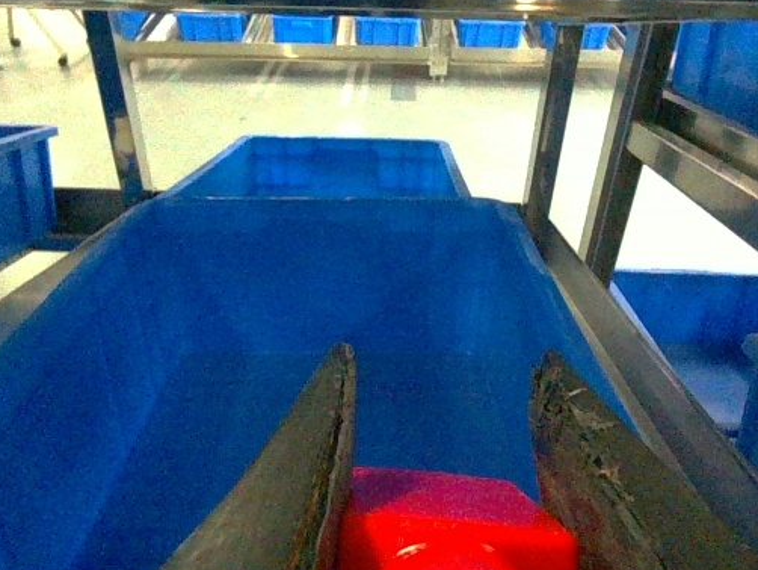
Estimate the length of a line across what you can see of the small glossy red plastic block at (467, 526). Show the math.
True span ≈ 3.0 cm
Edges: (342, 526), (563, 526)
Span in the image = 563 − 342 = 221 px
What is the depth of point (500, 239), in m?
0.52
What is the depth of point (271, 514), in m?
0.07
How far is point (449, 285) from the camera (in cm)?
57.6
